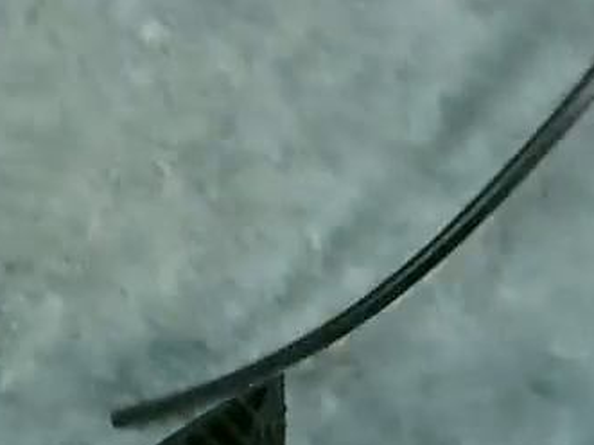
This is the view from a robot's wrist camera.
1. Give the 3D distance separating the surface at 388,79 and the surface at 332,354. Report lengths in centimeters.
4.7 centimeters
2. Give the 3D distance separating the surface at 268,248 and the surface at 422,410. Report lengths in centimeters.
3.8 centimeters
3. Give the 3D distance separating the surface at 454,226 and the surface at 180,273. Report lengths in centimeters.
4.9 centimeters
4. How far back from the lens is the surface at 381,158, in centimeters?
13.4 centimeters
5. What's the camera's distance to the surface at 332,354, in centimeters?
13.8 centimeters
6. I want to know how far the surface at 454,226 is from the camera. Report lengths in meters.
0.125 meters
